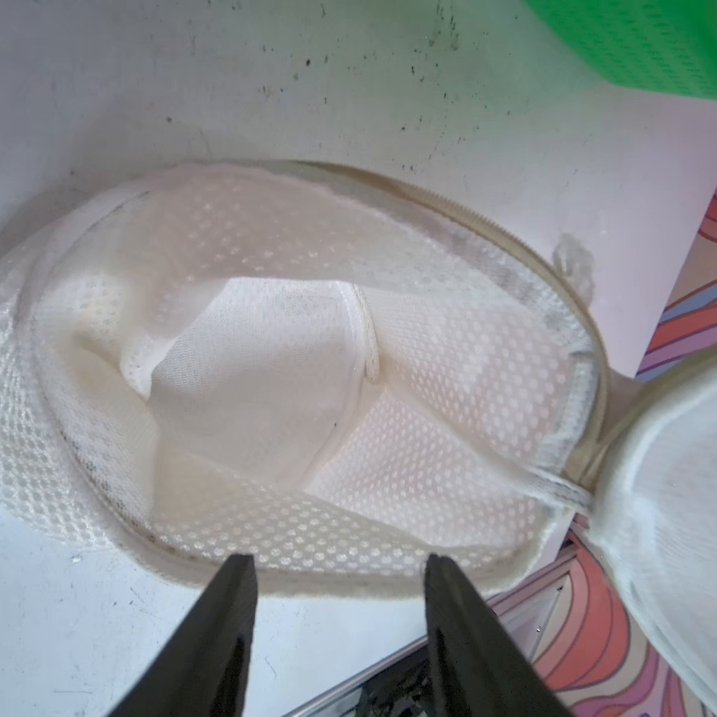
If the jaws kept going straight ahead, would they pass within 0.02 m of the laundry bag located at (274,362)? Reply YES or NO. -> NO
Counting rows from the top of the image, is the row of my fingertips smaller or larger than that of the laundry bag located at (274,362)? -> The row number is larger for the fingertips.
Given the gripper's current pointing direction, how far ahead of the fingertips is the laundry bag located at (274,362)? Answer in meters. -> The axial distance from the jaws to the laundry bag located at (274,362) is 0.108 m.
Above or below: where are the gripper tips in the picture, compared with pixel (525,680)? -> In the picture, the gripper tips are above pixel (525,680).
